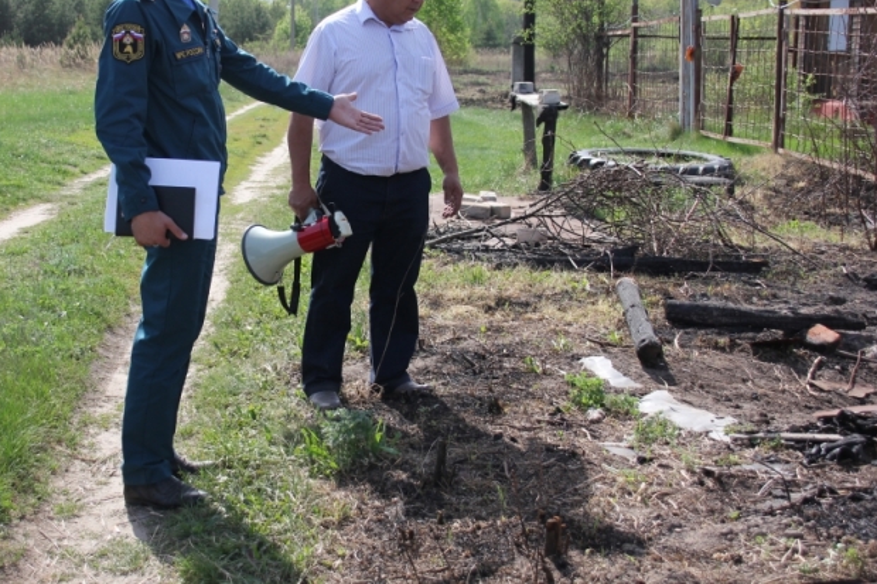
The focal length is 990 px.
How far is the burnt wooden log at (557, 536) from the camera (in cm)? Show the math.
Edge pixels: (557, 515), (555, 558)
Real span ≈ 13.0 cm
Span in pixels = sqrt((557 - 555)^2 + (558 - 515)^2) = 43 px
Distance = focal length * real span / span in pixels = 990 * 13.0 / 43 = 299.3 cm
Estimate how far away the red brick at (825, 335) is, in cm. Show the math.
Edge pixels: (804, 337), (841, 337)
Real span ≈ 19.3 cm
Span in pixels = 841 - 804 = 37 px
Distance = focal length * real span / span in pixels = 990 * 19.3 / 37 = 516.4 cm
